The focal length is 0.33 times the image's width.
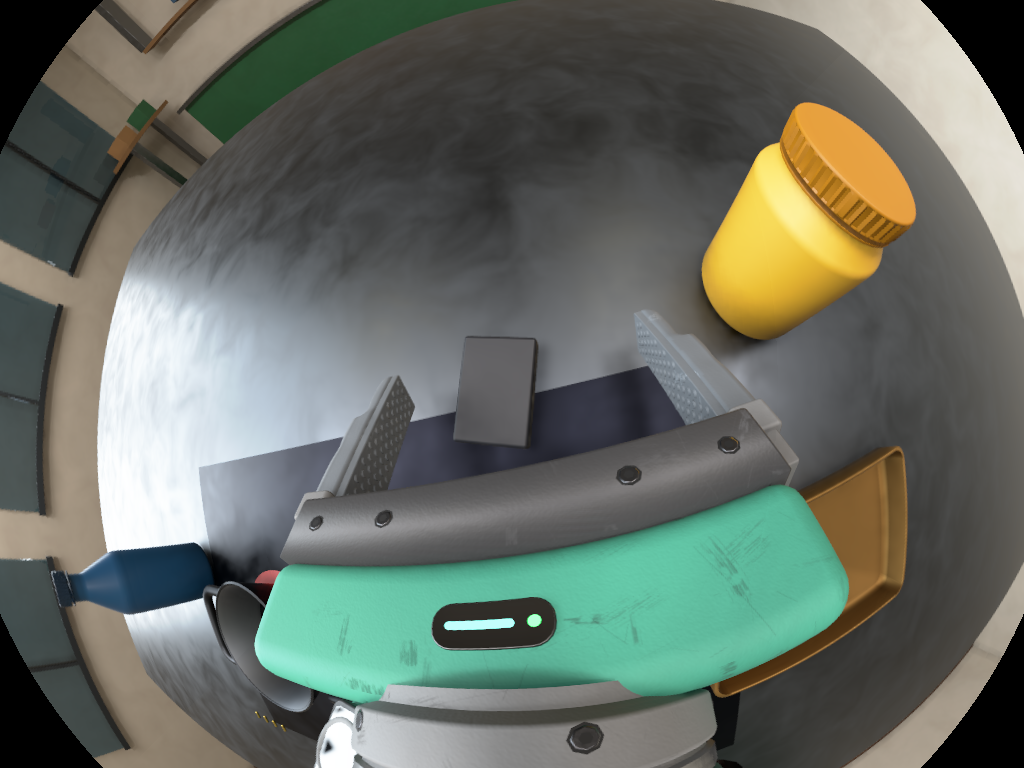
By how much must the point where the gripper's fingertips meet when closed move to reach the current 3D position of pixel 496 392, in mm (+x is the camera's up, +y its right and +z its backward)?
(-14, -10, -21)

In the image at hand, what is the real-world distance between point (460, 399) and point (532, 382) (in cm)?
3.9

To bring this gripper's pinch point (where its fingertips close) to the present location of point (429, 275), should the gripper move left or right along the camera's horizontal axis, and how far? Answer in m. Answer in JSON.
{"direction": "left", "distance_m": 0.056}

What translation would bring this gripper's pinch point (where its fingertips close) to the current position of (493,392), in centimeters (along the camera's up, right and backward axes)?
(-1.4, -1.2, -2.1)

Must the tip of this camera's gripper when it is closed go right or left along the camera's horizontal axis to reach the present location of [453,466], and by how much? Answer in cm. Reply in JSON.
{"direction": "left", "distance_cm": 3.5}

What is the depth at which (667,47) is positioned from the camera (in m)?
0.227

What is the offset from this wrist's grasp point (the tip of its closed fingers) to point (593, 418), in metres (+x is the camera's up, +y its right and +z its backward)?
(-0.028, 0.040, -0.021)

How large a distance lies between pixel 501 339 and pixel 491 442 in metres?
0.054

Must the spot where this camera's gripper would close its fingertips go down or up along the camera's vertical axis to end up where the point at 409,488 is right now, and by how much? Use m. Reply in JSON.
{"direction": "down", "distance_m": 0.033}

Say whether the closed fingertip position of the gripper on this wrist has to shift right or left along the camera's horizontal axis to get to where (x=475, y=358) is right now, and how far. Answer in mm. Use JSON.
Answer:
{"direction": "left", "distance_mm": 22}

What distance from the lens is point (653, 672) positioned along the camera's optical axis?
0.094 feet

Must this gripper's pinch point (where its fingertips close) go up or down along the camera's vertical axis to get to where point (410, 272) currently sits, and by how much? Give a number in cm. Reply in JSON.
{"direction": "up", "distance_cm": 6.5}

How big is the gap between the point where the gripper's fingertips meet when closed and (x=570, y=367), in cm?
4.1

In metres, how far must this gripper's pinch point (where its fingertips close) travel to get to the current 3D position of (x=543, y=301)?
0.056

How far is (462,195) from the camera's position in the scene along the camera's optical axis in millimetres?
218

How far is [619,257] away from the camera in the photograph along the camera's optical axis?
0.188 m

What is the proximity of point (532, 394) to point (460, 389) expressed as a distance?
0.038 metres

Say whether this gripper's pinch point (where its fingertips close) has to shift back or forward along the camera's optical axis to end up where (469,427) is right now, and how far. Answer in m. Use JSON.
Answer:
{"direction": "forward", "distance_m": 0.020}

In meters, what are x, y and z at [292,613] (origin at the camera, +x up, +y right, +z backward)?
(-0.045, -0.043, -0.046)

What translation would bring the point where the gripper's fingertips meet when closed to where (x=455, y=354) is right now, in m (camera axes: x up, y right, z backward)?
(0.007, -0.035, -0.042)
